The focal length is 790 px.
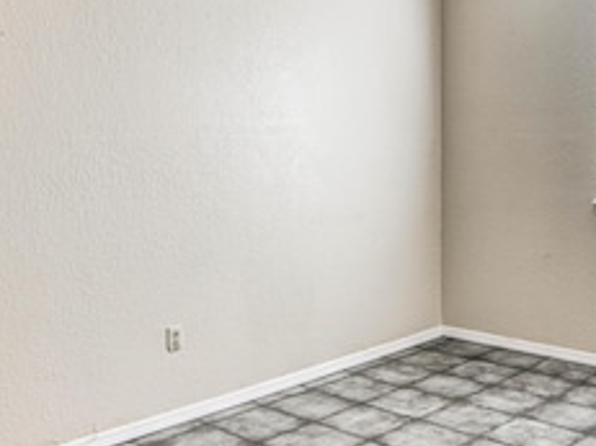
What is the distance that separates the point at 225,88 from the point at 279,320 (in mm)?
1207

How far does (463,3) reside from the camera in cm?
472

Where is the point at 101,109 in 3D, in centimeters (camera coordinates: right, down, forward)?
(-80, -48, 330)

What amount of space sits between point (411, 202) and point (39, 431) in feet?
8.03

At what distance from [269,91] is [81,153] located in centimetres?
106

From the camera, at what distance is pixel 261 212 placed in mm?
3973

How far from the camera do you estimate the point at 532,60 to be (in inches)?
175

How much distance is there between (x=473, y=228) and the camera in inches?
191

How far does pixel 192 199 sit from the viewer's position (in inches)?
144

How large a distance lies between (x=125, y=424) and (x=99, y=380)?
244 millimetres

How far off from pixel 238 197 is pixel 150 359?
0.83 m

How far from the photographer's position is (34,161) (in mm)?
3128

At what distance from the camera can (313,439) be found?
3.44 metres

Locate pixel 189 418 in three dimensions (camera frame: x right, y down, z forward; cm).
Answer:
(-47, 85, 372)

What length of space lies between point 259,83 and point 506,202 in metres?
1.72

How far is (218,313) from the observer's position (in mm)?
3827

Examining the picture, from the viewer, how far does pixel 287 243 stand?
4107mm

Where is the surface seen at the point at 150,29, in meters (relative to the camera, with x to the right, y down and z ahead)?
(-0.63, -0.85, 3.42)
